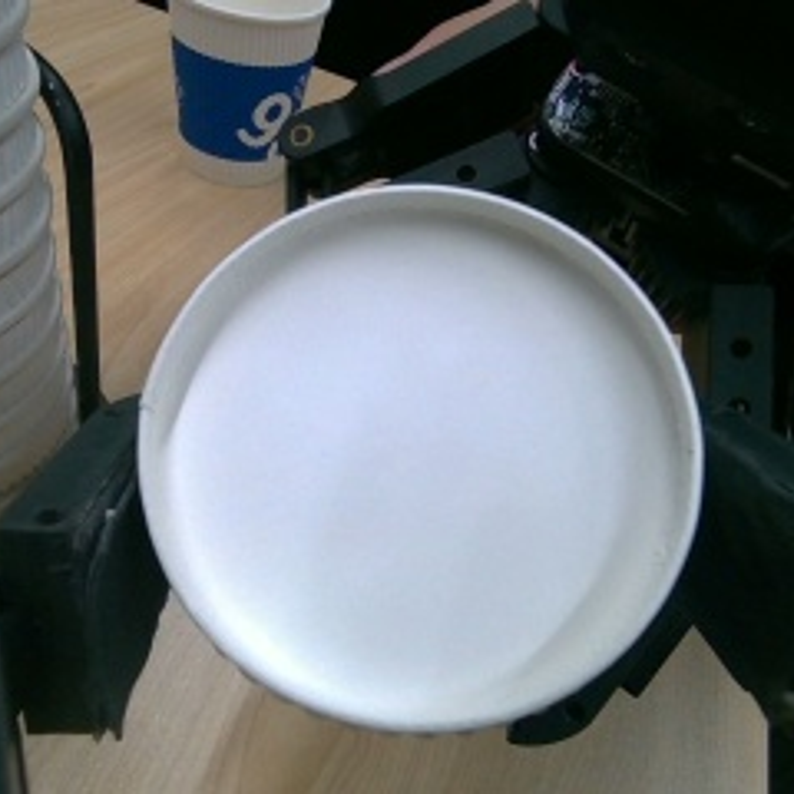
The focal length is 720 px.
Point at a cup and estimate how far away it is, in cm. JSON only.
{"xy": [243, 41], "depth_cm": 32.9}
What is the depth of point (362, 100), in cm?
13.7
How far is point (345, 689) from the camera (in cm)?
7.2
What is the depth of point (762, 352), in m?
0.12
